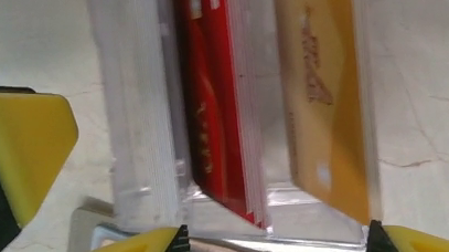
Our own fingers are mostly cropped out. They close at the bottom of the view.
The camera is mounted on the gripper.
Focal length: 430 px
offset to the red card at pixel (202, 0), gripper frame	Left 0.03 metres, up 0.03 metres, forward 0.09 metres
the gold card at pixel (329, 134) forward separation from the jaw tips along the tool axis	0.05 metres
